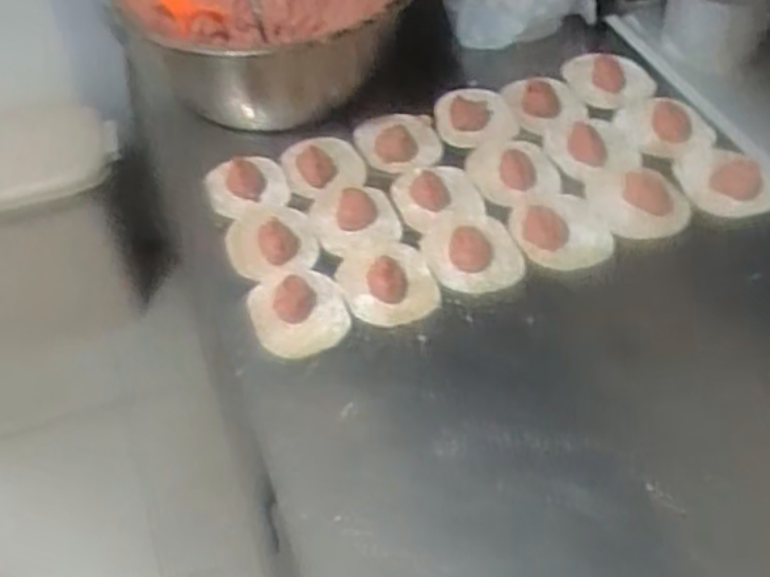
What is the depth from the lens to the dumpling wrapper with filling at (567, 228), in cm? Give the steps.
Opposite edges: (510, 233), (611, 233)
Real size across the view ≈ 8.4 cm
Size in pixels = 611 - 510 = 101 px
Focal length ≈ 870 px
Depth = focal length · real size / size in pixels = 870 · 8.4 / 101 = 72.4 cm
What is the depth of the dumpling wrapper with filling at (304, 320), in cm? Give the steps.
Opposite edges: (247, 315), (350, 315)
Real size across the view ≈ 8.0 cm
Size in pixels = 350 - 247 = 103 px
Depth = focal length · real size / size in pixels = 870 · 8.0 / 103 = 67.6 cm
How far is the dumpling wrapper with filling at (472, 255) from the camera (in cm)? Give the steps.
Opposite edges: (422, 254), (522, 254)
Real size across the view ≈ 8.2 cm
Size in pixels = 522 - 422 = 100 px
Depth = focal length · real size / size in pixels = 870 · 8.2 / 100 = 71.3 cm
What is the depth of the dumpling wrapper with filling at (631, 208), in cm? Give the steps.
Opposite edges: (589, 204), (689, 204)
Real size across the view ≈ 8.5 cm
Size in pixels = 689 - 589 = 100 px
Depth = focal length · real size / size in pixels = 870 · 8.5 / 100 = 74.0 cm
